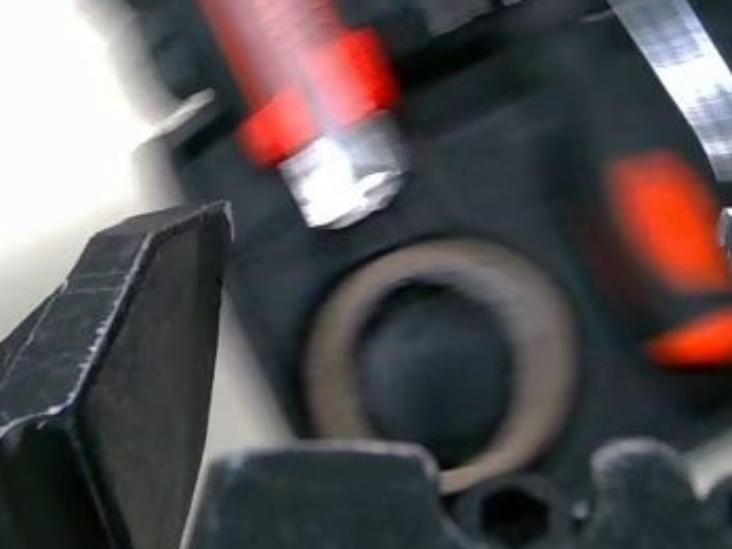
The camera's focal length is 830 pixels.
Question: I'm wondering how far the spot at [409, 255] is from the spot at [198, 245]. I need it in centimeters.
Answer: 8.0 cm

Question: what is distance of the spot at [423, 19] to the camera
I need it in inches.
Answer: 6.9 in

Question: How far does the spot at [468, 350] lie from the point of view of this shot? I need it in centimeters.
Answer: 16.3 cm

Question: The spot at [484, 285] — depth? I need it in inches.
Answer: 6.5 in

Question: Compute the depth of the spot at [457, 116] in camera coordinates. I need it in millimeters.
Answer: 171 mm

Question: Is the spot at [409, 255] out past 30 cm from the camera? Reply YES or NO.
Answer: NO

